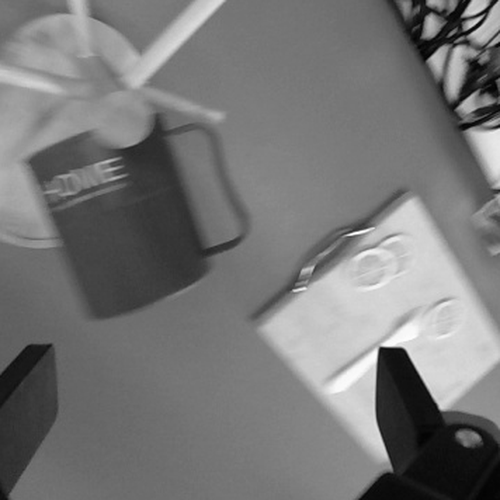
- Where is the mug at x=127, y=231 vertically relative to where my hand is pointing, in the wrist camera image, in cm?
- 2.2 centimeters up
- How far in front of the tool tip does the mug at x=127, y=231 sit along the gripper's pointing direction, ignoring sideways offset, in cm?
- 11.9 centimeters
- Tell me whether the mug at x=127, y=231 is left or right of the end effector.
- left
